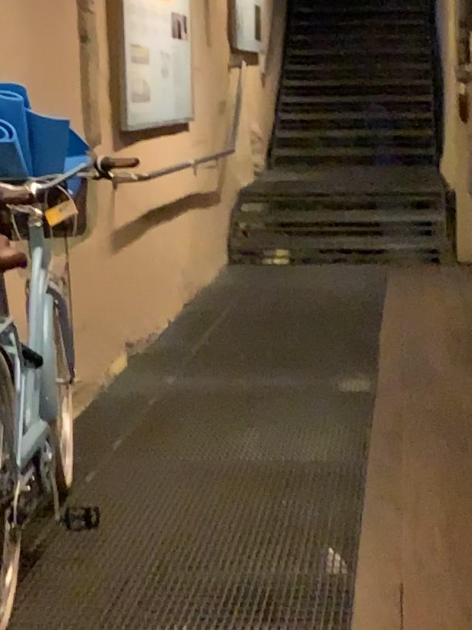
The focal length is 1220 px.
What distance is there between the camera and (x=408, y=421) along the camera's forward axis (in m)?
4.58

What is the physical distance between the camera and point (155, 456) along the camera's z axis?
14.3 ft

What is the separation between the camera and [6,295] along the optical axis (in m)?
3.19

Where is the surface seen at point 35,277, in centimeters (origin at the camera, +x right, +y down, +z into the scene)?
(-58, -11, 359)

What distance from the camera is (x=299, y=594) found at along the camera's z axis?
327 cm

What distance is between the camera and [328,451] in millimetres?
4334

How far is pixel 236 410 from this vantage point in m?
4.81

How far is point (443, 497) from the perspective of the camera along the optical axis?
3.89 meters

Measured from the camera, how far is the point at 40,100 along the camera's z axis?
474 centimetres

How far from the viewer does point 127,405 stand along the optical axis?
4.94 m
